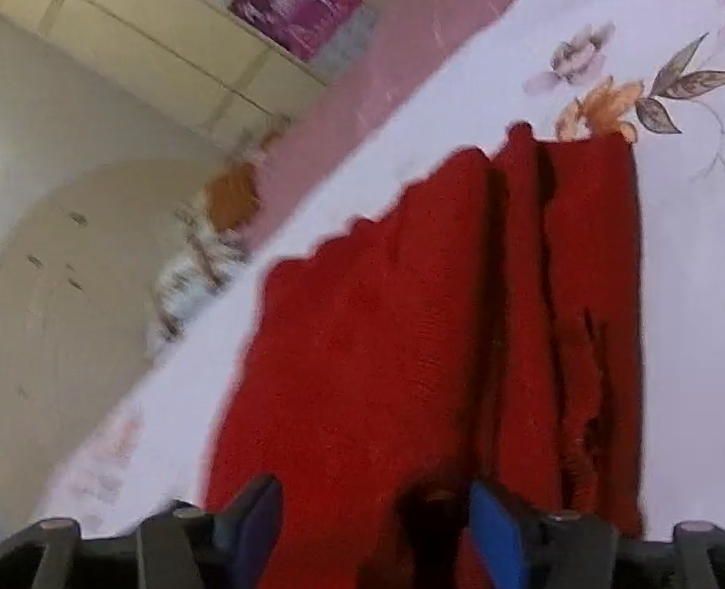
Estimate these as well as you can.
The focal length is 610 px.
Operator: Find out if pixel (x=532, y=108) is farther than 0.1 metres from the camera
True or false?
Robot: True.
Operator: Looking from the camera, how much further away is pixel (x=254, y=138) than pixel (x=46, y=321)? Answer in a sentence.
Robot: Pixel (x=254, y=138) is 1.19 metres farther back.
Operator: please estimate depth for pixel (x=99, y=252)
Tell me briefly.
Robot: Roughly 2.03 metres.
